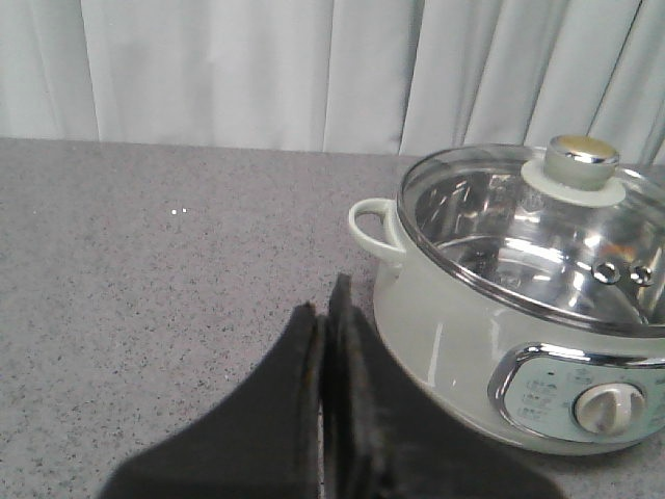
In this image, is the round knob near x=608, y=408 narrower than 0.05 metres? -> yes
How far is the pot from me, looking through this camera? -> 0.289 metres
